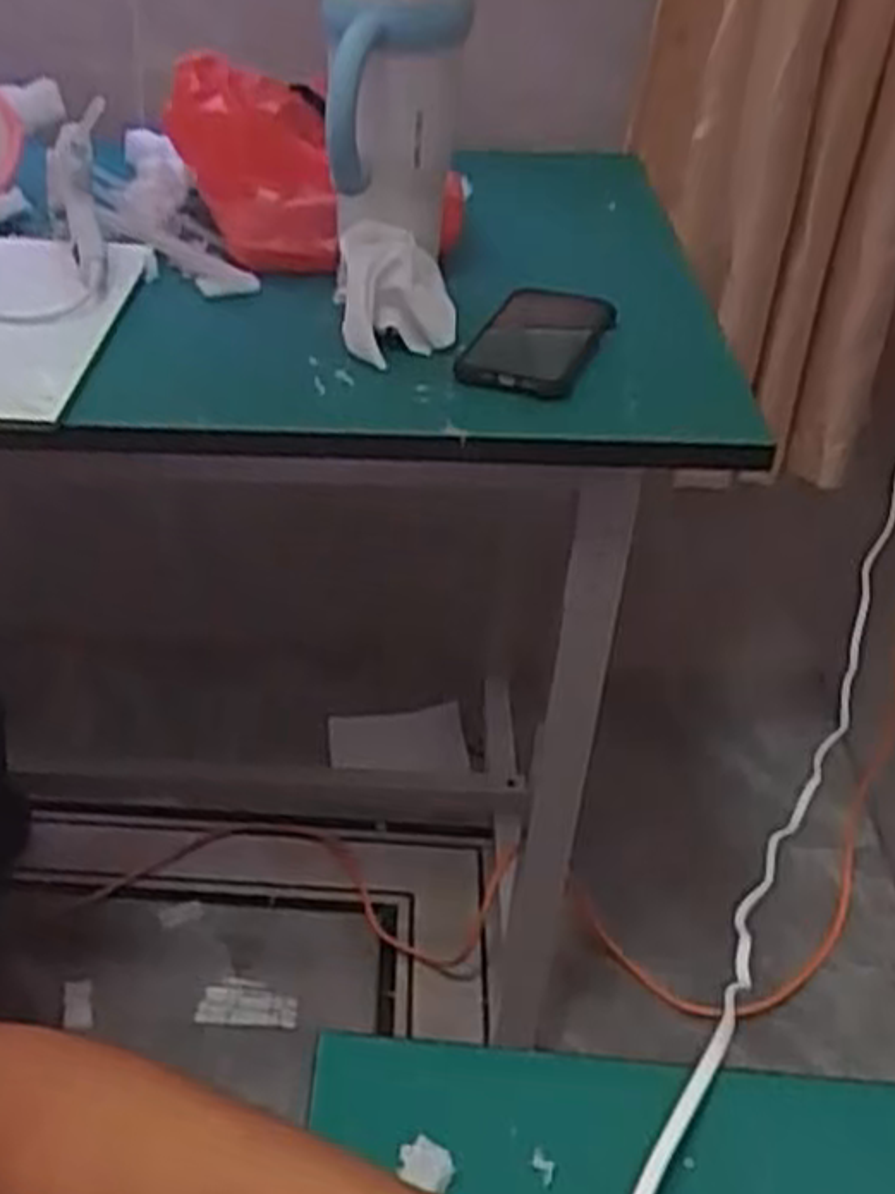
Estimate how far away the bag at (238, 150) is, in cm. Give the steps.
Edges: (222, 56), (257, 272)
True size ≈ 17.4 cm
Apparent size = √((257 − 222)² + (272 − 56)²) = 219 px
Focal length ≈ 1260 px
Depth = focal length × true size ÷ apparent size = 1260 × 17.4 ÷ 219 = 100.1 cm
